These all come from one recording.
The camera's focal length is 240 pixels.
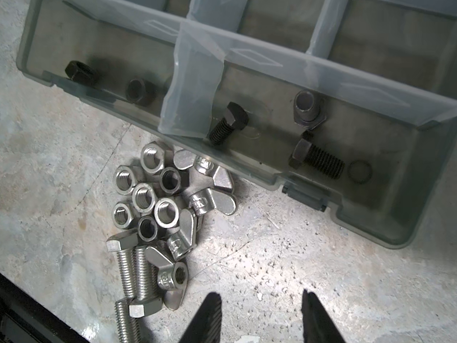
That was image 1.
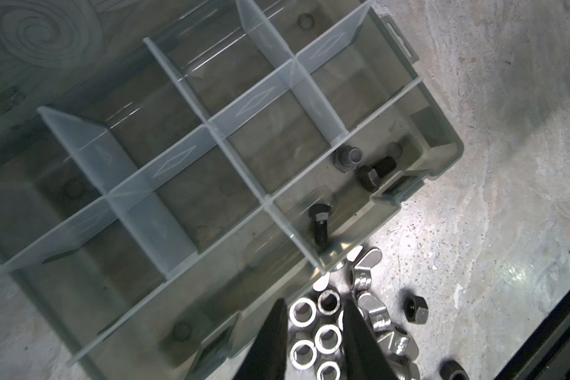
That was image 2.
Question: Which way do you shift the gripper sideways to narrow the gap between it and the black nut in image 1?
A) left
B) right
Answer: A) left

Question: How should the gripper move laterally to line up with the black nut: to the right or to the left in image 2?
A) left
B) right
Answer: B) right

